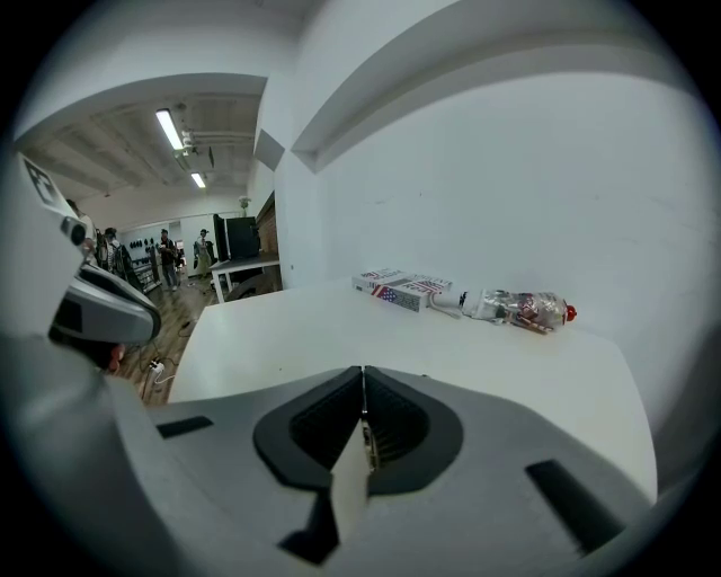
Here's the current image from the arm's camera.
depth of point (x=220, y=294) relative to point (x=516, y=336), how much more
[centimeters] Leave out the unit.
111.8
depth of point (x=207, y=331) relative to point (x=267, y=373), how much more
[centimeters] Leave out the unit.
8.5
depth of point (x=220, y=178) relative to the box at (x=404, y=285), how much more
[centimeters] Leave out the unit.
316.6
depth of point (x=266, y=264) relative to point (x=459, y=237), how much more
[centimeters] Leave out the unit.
114.6
